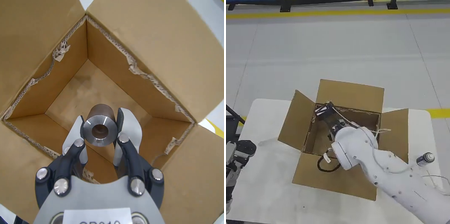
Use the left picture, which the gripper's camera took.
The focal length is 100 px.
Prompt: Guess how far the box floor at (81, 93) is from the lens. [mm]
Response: It's 321 millimetres away.

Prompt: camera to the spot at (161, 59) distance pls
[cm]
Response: Roughly 18.7 centimetres from the viewpoint.

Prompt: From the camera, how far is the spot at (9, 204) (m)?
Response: Estimated at 0.146 metres.

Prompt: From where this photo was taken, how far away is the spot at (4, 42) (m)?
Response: It's 0.109 metres away.

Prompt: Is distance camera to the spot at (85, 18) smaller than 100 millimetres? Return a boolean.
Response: False

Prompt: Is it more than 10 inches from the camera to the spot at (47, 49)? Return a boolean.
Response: False

